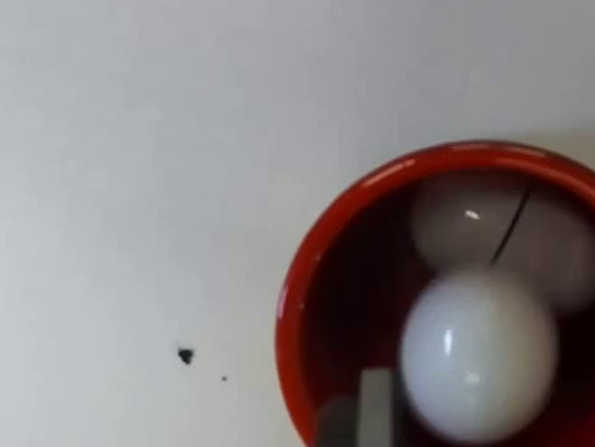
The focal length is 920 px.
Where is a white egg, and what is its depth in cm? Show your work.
Position in the image: (481, 328)
Edge pixels: (479, 270), (479, 445)
Apparent size = 445 − 270 = 175 px
Physical size ≈ 4.3 cm
Distance from the camera = focal length × physical size ÷ apparent size = 920 × 4.3 ÷ 175 = 22.6 cm
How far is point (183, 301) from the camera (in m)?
0.290
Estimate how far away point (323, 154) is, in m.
0.273
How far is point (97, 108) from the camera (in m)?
0.275
